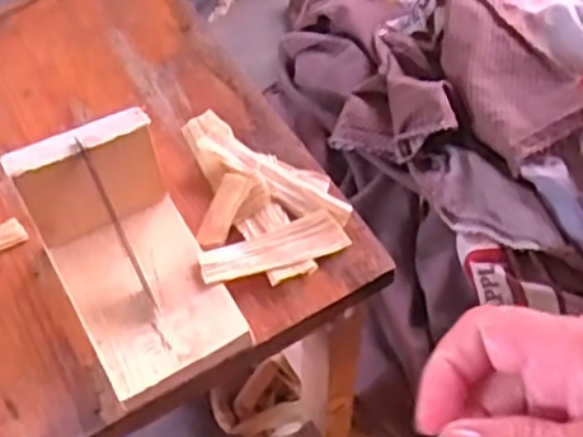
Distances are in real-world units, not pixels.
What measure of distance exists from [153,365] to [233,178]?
124 mm

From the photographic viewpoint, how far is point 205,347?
410mm

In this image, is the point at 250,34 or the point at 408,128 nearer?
the point at 408,128

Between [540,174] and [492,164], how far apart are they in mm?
47

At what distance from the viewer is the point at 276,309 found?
0.435 m

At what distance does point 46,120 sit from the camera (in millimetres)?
516

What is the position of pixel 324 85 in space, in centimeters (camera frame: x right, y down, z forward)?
(3.6, -14.4, 86.2)

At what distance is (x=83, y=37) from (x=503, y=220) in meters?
0.394

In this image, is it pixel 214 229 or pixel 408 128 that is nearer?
pixel 214 229

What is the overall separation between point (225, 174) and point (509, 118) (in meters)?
0.355

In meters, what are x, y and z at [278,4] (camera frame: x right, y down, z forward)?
(-0.018, -0.307, 1.140)

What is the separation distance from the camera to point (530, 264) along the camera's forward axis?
0.694 meters

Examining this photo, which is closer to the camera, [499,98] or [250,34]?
[499,98]

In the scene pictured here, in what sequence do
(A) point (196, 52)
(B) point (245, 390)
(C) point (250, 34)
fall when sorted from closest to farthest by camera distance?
1. (A) point (196, 52)
2. (B) point (245, 390)
3. (C) point (250, 34)

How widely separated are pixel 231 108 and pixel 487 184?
1.015ft

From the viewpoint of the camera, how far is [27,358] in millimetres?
421

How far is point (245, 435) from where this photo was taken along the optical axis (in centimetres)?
81.0

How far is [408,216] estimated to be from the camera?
760mm

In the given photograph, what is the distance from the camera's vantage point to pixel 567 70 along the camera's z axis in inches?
29.10

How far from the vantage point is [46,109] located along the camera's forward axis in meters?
0.521

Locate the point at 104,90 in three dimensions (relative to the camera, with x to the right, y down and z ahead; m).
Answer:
(-0.125, -0.085, 0.528)

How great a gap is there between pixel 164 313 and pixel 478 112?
1.407 feet

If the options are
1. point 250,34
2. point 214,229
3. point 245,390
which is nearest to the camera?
point 214,229
